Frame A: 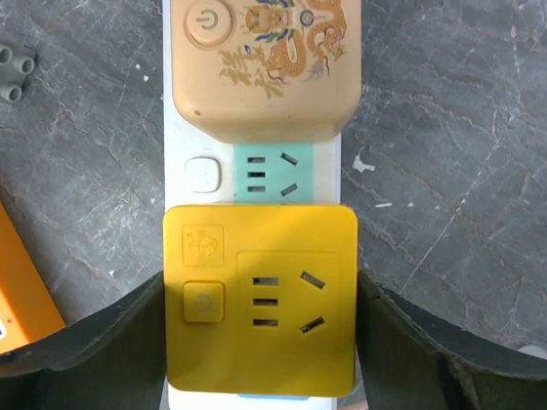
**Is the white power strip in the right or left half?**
left

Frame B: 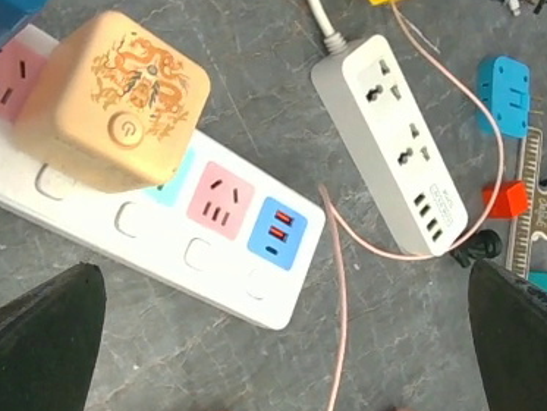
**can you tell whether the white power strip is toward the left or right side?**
right

